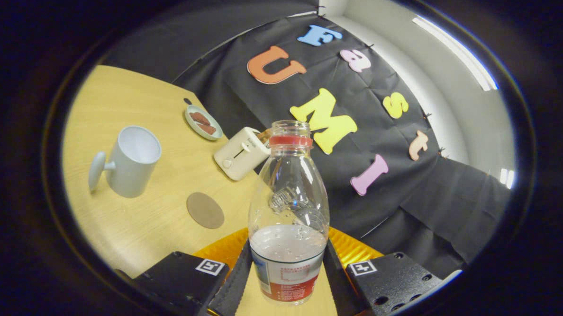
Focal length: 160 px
Depth reading at the round brown coaster near x=205, y=209?
Around 11.4 in.
Find the depth of the point at x=175, y=135.
It's 15.7 in away.
What's the camera's distance to the small plate near x=203, y=123?
It's 23.6 in away.
